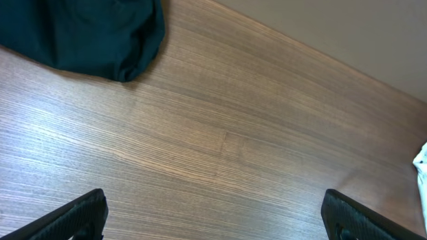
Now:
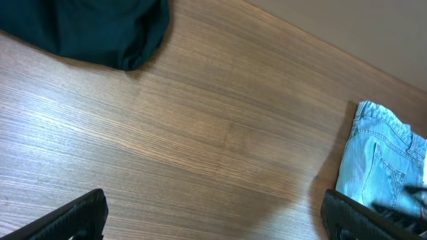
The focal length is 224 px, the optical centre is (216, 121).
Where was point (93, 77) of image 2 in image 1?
[89, 89]
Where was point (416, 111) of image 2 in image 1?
[408, 116]
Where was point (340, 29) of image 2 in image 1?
[331, 38]
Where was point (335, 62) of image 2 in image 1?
[328, 70]
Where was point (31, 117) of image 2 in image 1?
[28, 130]
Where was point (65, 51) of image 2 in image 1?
[62, 64]
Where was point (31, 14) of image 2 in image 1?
[29, 29]
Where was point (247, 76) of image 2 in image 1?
[241, 86]
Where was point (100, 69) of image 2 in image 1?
[97, 81]
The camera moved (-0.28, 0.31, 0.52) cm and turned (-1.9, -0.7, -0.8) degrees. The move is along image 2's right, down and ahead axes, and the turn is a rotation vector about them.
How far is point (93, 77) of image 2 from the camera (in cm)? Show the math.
Same point in image 1: (89, 89)
Lens distortion: small
Corrected for the turn = (89, 89) rotated by (1.9, 0.7, 0.8) degrees = (92, 80)
Disparity in y = 80 - 77 = 3 px, too small to triangulate
Estimated depth ≈ 34.6 cm
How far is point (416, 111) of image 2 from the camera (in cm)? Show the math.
Same point in image 1: (408, 116)
Lens distortion: small
Corrected for the turn = (408, 116) rotated by (1.9, 0.7, 0.8) degrees = (413, 111)
Disparity in x = 413 - 416 = -3 px, too small to triangulate
Estimated depth ≈ 57.9 cm
